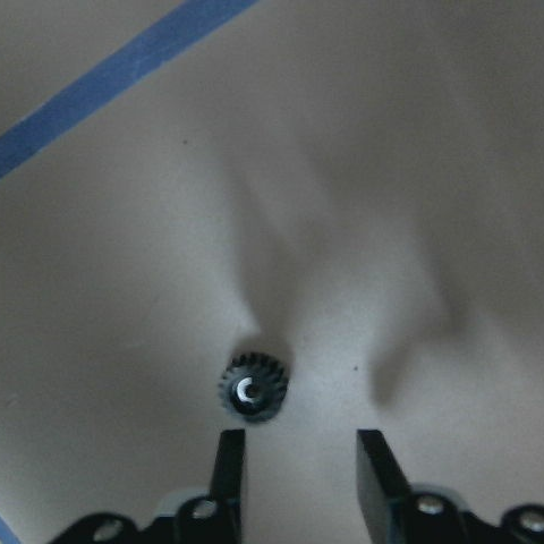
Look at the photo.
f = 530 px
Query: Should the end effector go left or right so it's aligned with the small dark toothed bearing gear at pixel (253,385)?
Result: left
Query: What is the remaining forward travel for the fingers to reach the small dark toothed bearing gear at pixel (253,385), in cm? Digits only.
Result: 1.7
